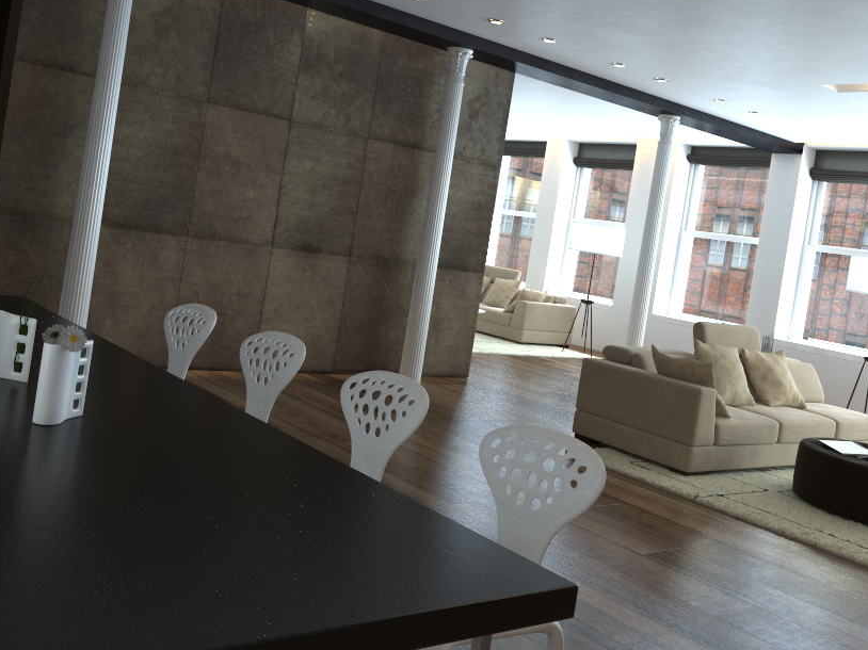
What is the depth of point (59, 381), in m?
2.183
